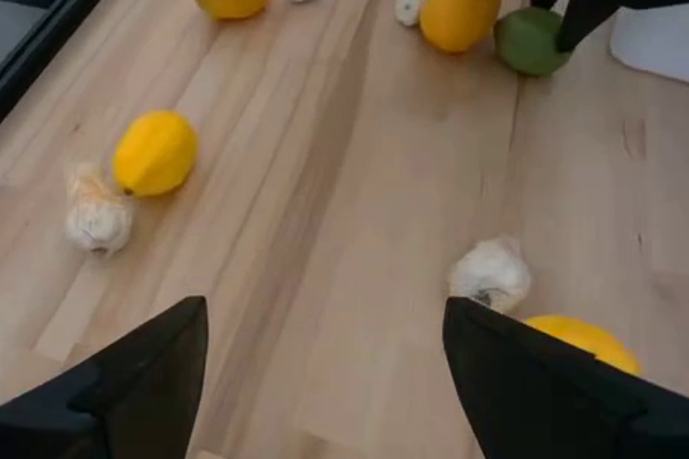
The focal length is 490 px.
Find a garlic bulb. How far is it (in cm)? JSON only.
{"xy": [100, 211], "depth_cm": 30.5}
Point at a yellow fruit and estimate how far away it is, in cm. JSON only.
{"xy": [155, 156], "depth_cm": 31.5}
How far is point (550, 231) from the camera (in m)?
0.317
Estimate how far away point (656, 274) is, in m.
0.299
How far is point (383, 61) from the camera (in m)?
0.404
